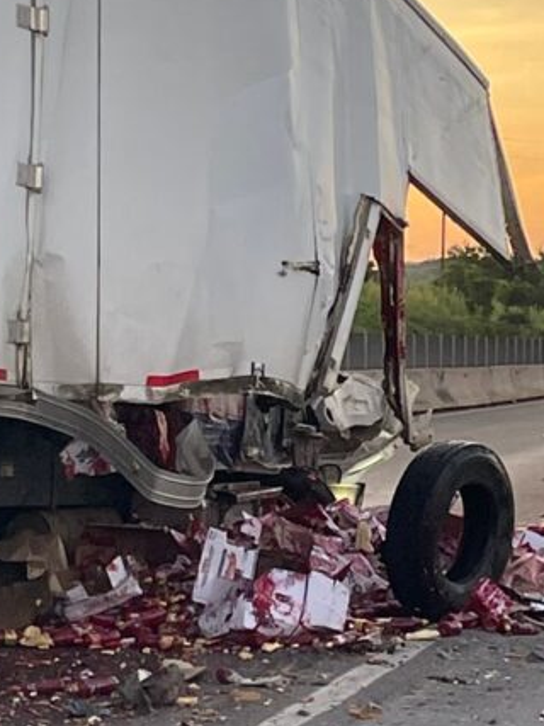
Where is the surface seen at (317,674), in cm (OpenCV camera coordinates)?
(21, 147, 1030)

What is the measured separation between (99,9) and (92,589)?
3.09m

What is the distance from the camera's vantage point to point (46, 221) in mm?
10385

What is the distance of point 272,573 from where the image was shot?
1158 cm

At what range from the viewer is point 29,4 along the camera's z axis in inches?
405

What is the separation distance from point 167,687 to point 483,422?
88.8ft

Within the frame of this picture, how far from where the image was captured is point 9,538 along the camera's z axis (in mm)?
11457

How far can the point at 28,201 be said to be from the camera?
1028 cm

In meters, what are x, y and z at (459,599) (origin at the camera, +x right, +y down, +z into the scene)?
(1.03, 1.30, 11.93)

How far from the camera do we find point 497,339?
173ft

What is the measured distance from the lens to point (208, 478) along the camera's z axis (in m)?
11.4

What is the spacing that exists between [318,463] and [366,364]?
845mm

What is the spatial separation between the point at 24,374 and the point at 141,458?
884 mm

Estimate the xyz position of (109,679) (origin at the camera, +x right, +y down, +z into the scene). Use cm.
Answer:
(-74, 144, 996)

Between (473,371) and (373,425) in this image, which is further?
(473,371)

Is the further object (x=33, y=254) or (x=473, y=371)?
(x=473, y=371)

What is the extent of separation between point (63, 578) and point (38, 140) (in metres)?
2.50

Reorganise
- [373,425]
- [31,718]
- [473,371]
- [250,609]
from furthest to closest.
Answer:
[473,371]
[373,425]
[250,609]
[31,718]

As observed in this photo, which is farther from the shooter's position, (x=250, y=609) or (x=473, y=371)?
(x=473, y=371)

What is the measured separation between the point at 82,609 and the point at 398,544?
5.70 feet

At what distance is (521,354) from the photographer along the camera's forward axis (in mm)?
53919

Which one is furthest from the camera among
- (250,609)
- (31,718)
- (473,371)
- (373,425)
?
(473,371)

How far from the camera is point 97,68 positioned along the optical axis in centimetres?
1064
